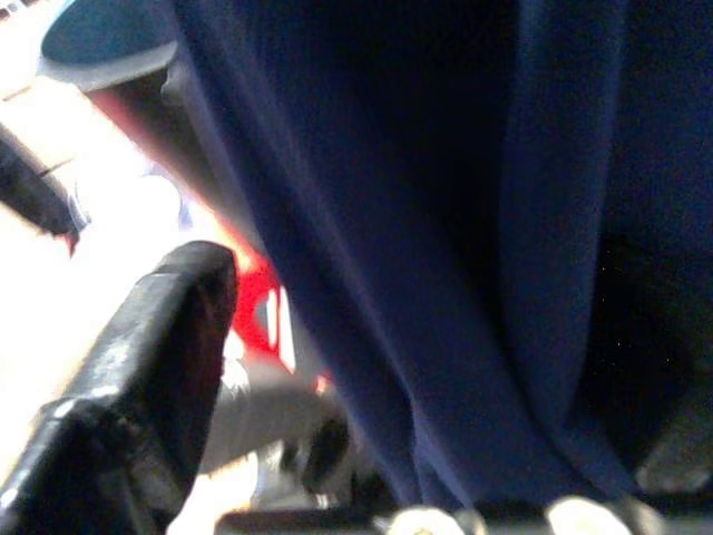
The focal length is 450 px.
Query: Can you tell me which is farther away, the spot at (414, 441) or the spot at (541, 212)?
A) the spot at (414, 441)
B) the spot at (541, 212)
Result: A)
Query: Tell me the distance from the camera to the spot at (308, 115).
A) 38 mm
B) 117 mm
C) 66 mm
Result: C)
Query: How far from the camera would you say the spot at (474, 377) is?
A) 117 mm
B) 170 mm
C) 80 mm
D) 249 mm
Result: C)
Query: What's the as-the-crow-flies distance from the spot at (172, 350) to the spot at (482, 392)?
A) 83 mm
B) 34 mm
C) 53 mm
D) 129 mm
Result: C)
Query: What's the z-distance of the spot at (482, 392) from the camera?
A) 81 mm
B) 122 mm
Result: A)
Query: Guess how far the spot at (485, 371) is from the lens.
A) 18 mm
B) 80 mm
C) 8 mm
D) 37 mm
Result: B)
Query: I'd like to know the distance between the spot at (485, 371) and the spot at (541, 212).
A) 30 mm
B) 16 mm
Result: A)
